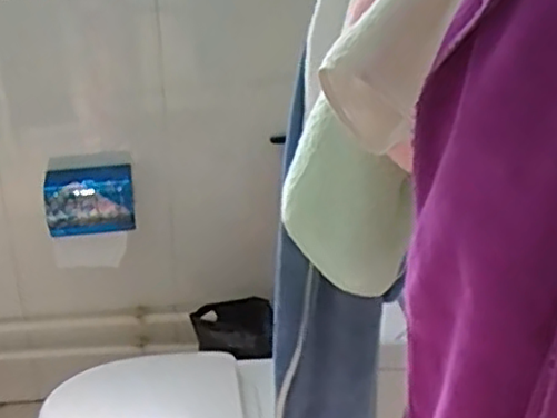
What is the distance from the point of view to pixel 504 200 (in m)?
0.40

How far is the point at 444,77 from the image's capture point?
42.9 centimetres

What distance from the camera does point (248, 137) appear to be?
6.386 feet

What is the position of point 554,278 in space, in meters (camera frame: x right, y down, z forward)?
(0.132, 0.036, 0.399)

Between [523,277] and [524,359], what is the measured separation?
1.91 inches

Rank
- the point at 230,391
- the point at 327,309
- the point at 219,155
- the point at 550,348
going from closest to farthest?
the point at 550,348
the point at 327,309
the point at 230,391
the point at 219,155

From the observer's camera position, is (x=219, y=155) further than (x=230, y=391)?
Yes

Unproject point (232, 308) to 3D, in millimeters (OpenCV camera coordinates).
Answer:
(-107, 232, 1740)

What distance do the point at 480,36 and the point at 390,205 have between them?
20.7 cm

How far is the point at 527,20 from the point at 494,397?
204mm

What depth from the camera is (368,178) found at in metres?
0.59

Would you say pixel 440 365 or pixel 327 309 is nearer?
pixel 440 365

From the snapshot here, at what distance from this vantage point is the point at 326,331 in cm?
96.7

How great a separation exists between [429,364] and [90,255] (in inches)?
49.92

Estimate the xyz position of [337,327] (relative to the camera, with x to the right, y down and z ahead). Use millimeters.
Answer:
(72, 150, 965)

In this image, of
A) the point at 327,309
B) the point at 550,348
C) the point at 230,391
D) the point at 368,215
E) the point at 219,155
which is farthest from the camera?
the point at 219,155

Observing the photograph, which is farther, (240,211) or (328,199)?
(240,211)

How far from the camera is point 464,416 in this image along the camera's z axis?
46.9cm

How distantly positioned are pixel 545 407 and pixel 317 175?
0.26 m

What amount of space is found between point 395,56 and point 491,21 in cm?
6.8

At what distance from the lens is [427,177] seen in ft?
1.51

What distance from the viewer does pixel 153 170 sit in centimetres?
190.5

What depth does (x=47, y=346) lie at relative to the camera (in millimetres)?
1764
